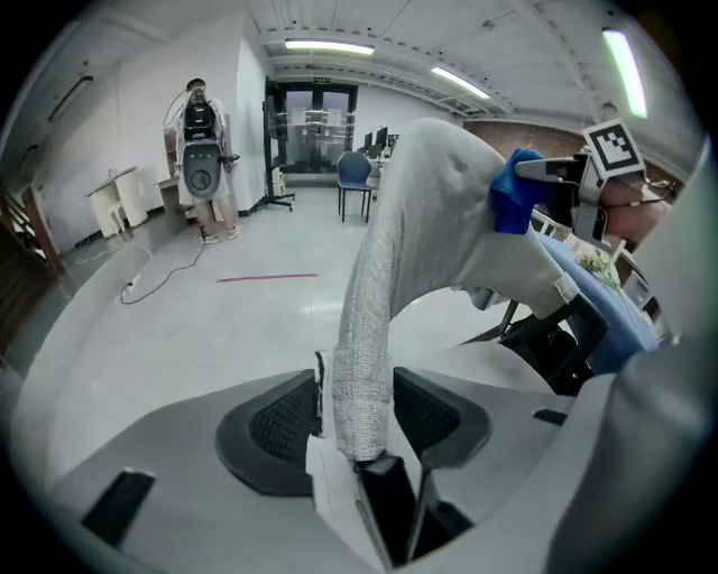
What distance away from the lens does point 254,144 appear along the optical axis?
1.809m

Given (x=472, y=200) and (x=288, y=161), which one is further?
(x=288, y=161)

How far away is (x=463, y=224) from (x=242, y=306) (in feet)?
3.614

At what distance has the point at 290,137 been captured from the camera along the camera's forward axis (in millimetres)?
3144

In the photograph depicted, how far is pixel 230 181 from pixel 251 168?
0.469 metres

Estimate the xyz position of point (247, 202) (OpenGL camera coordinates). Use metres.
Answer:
(-1.433, 1.147, -1.905)

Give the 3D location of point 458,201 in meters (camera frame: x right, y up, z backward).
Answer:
(0.156, 0.130, -0.215)

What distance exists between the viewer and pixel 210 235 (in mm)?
1506

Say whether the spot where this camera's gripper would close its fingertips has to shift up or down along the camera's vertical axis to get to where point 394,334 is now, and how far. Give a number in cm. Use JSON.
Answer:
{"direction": "down", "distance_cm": 19.4}

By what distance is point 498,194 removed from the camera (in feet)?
0.633

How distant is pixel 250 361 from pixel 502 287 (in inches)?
37.80

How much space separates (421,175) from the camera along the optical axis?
169 millimetres

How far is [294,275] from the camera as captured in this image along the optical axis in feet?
3.834

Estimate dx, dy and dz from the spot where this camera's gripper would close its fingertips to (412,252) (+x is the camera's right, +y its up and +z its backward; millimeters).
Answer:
(66, 98, -98)

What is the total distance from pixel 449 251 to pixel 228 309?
1114 mm

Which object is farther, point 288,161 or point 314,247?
point 288,161

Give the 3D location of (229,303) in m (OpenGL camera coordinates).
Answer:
(-0.773, -0.098, -0.907)

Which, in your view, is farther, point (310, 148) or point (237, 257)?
point (310, 148)

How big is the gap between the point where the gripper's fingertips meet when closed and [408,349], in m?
0.779

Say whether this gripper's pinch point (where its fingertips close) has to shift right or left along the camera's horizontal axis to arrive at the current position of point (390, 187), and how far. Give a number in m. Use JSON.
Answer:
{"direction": "right", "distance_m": 0.027}

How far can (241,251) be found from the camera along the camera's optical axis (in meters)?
1.338

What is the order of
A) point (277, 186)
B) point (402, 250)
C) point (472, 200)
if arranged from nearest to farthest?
point (402, 250) → point (472, 200) → point (277, 186)

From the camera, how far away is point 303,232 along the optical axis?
5.568 ft

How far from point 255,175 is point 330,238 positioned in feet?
5.807

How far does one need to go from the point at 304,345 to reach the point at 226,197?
161.7 centimetres

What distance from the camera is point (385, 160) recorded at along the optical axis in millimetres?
1981

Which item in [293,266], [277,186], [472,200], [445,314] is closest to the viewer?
[472,200]
